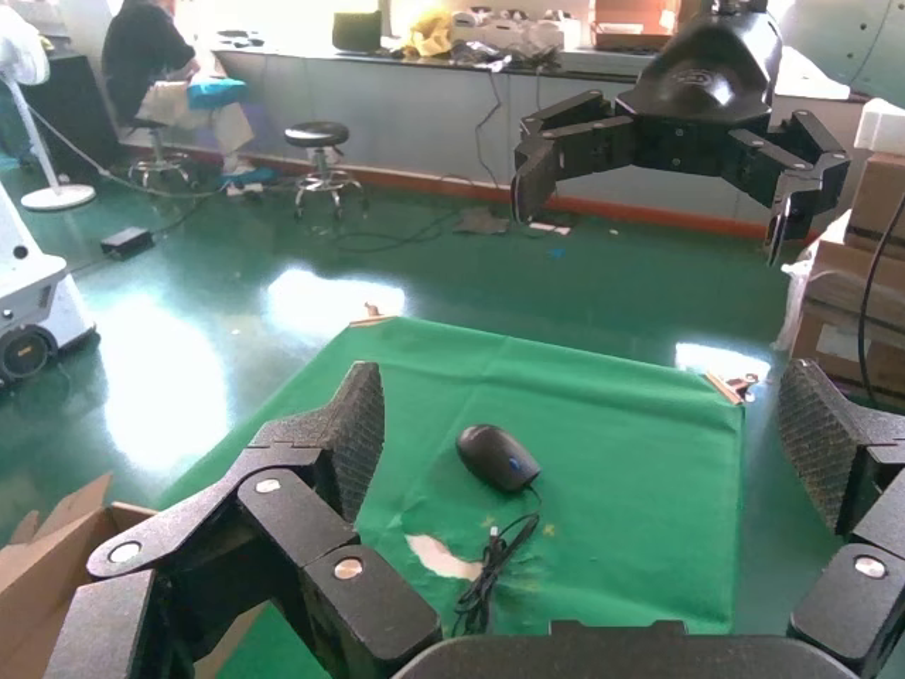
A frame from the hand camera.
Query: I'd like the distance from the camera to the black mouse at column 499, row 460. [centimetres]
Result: 71.9 cm.
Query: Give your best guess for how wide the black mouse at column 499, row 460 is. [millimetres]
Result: 62 mm.
